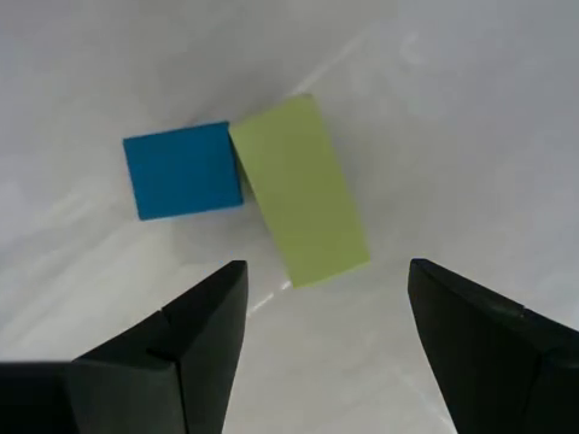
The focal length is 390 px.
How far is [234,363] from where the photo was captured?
9.2cm

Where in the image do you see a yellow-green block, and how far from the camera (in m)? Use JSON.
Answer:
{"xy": [300, 191], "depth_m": 0.131}

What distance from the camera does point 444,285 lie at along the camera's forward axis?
0.087 meters

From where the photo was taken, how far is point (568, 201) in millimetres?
164

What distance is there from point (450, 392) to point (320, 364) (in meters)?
0.094

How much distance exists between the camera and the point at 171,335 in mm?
66

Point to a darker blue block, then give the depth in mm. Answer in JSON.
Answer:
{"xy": [183, 171], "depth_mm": 133}

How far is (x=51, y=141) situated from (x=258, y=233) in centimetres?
8.9

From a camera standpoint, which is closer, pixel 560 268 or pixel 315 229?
pixel 315 229

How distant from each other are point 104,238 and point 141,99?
0.058m

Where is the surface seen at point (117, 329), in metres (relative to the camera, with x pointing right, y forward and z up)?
(-0.073, 0.167, -0.048)

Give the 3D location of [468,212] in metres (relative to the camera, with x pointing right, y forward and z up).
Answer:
(0.076, 0.164, 0.002)

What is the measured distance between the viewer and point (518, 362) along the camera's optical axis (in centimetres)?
6.3

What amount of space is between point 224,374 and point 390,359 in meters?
0.111

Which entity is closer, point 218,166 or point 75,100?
point 218,166

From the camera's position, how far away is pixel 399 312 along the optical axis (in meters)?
0.170

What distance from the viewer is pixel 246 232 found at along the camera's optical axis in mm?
162

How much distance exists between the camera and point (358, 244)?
0.136 metres
